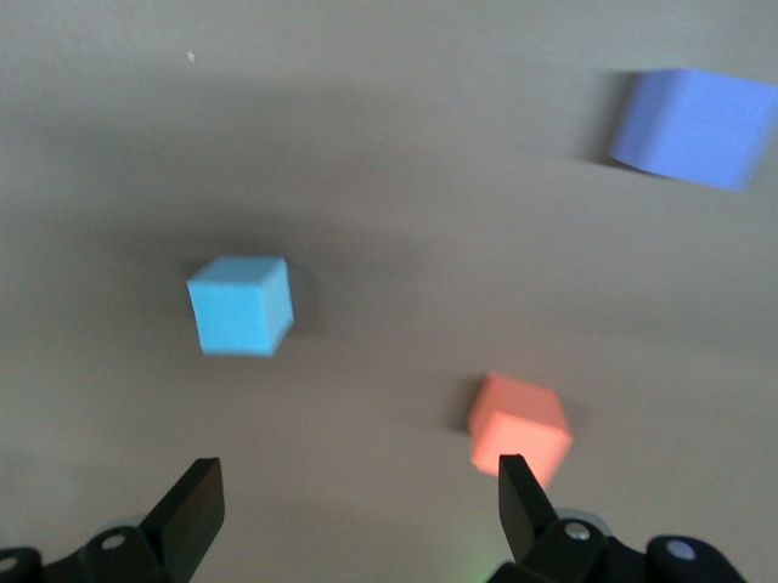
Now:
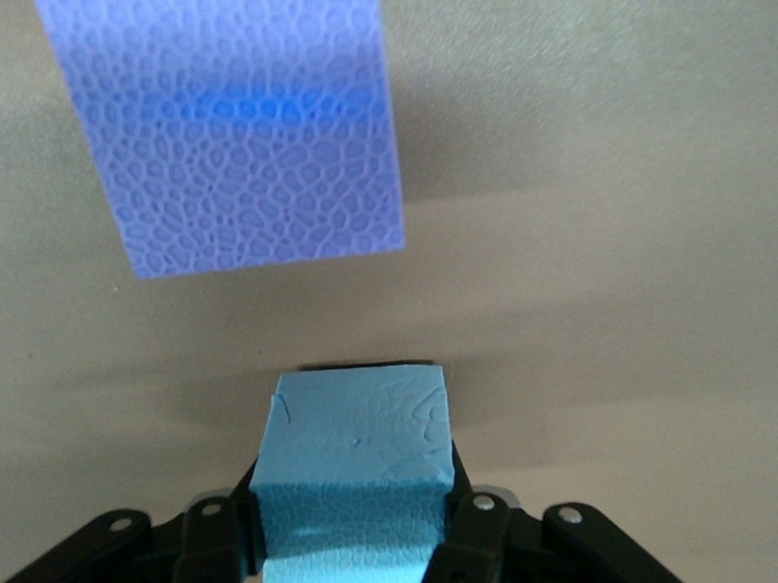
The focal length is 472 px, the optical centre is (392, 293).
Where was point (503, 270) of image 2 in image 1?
[719, 218]
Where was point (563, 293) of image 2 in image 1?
[739, 237]
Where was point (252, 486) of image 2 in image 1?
on the gripper
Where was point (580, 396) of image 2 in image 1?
[720, 291]
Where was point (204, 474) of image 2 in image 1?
[524, 276]
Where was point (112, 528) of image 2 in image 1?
on the gripper
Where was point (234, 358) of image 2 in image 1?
[579, 220]
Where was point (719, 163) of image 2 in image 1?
out of view
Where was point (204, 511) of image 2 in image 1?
on the gripper
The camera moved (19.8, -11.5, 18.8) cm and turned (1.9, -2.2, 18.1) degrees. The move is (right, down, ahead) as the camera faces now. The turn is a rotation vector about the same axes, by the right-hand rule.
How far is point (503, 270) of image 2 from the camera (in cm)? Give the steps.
In image 1: (719, 218)
Lens distortion: small
With the camera's turn undone = (719, 218) rotated by (-1.9, 2.2, -18.1) degrees = (705, 130)
Shift in x = 705 - 503 = 202 px
Pixels from centre = 705 - 392 = 313 px
Depth = (focal length * move right - pixels from centre * move ahead) / shift = (472 * 19.8 - 313 * 18.8) / 202 = (9345.6 - 5884.4) / 202 = 3461.2 / 202 = 17.1 cm
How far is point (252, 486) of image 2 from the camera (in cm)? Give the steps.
In image 1: it moves with the camera, so can't triangulate
Depth ≈ 12.1 cm
